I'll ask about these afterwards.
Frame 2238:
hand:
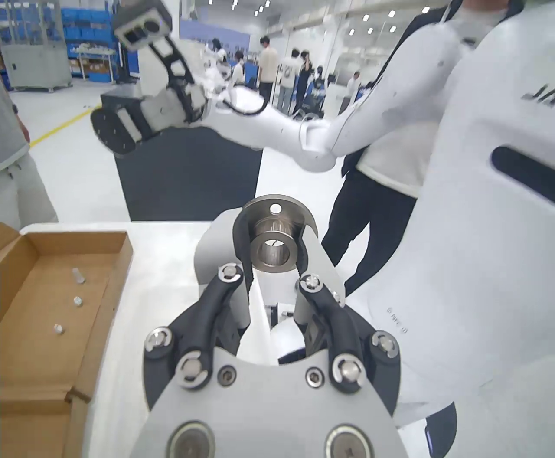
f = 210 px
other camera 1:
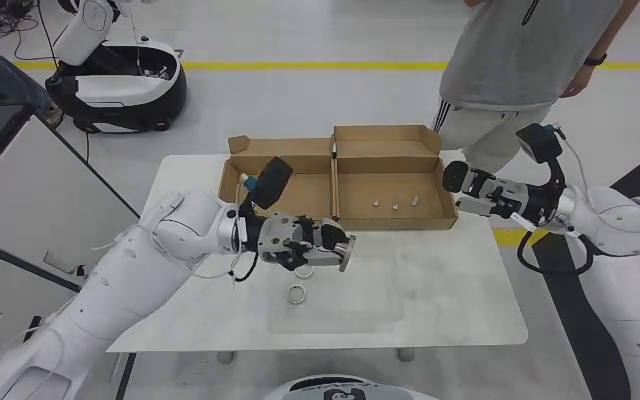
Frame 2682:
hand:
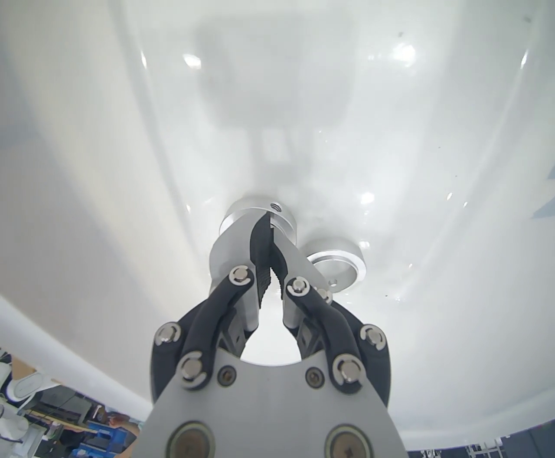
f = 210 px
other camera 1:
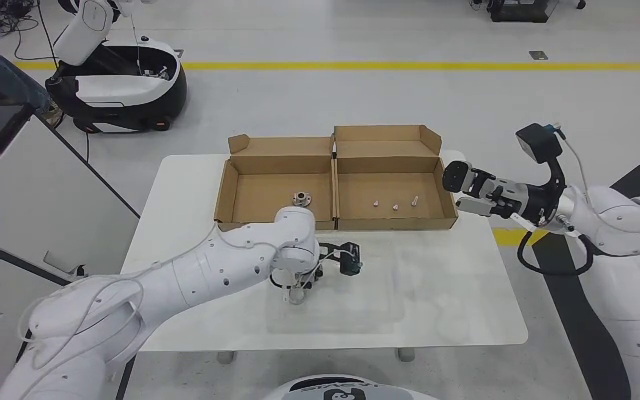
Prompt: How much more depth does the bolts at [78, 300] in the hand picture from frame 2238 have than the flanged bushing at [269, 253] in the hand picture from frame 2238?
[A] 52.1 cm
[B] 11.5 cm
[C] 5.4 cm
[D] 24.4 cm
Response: [D] 24.4 cm

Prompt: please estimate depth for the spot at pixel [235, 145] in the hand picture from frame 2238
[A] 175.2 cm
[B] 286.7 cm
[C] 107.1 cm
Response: [C] 107.1 cm

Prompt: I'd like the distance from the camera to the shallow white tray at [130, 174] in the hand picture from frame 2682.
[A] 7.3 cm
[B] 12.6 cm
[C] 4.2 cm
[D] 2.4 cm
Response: [B] 12.6 cm

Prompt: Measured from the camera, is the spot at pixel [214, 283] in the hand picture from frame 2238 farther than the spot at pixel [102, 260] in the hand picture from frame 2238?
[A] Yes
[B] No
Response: [B] No

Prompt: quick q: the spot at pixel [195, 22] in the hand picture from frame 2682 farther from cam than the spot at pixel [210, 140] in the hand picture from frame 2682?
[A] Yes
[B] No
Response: [B] No

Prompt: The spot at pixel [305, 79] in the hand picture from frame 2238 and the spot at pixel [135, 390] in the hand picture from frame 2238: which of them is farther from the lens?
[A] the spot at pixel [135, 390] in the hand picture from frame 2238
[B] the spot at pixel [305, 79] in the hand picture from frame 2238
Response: [B] the spot at pixel [305, 79] in the hand picture from frame 2238

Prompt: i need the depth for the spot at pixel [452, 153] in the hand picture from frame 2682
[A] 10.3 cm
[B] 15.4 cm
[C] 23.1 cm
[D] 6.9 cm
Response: [A] 10.3 cm

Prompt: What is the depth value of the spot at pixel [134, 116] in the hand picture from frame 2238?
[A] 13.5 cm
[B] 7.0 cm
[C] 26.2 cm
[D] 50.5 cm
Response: [C] 26.2 cm

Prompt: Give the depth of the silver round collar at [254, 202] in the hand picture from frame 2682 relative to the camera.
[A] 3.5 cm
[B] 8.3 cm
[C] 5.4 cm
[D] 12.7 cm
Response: [D] 12.7 cm

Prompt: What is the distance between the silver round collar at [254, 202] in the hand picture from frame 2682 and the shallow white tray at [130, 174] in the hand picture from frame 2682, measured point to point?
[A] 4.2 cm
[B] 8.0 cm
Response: [B] 8.0 cm

